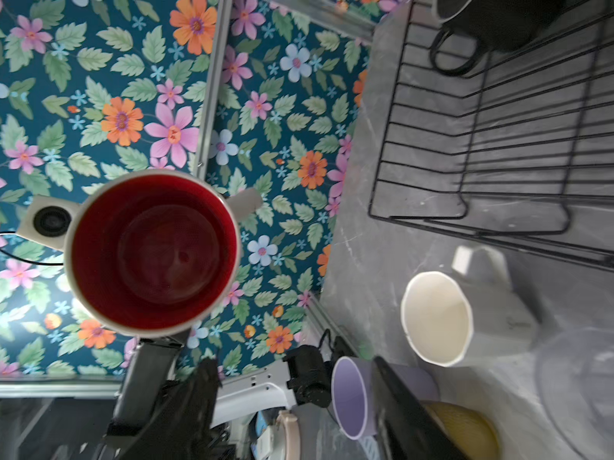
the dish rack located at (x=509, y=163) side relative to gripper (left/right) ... right
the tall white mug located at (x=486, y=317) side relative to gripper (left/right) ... right
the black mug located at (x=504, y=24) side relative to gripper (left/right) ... right
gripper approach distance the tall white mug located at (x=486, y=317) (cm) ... 10.3
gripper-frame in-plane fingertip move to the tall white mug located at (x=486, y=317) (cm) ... right 17.3 / down 8.3
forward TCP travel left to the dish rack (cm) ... 24.6
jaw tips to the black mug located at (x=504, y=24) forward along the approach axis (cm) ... 27.9
